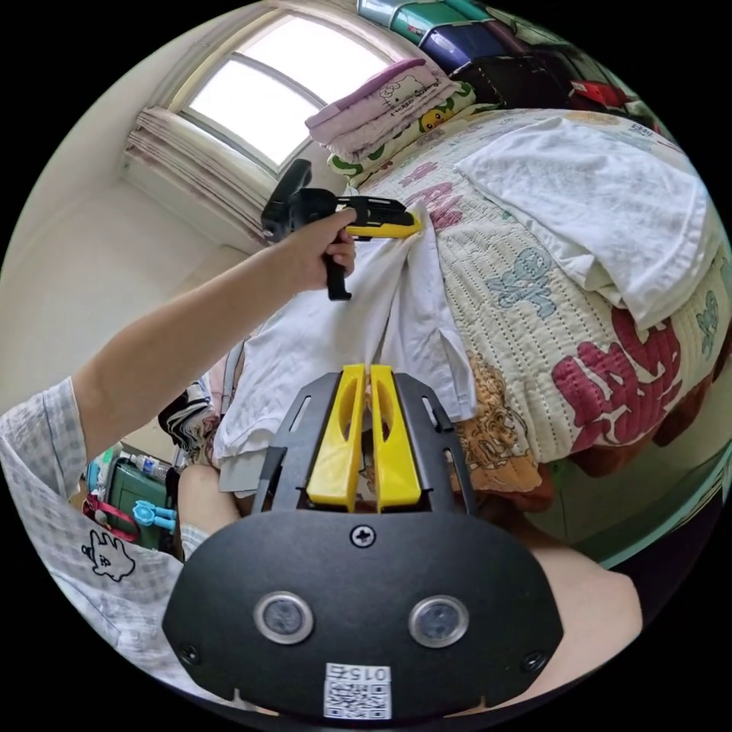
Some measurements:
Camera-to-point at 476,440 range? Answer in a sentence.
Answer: The distance from the camera to the point at 476,440 is 0.183 m.
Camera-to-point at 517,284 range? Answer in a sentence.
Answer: The distance from the camera to the point at 517,284 is 0.196 m.
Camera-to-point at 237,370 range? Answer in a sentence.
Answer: The distance from the camera to the point at 237,370 is 0.934 m.
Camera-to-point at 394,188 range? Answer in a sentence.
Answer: The distance from the camera to the point at 394,188 is 0.639 m.
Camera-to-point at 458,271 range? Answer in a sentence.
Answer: The distance from the camera to the point at 458,271 is 0.261 m.
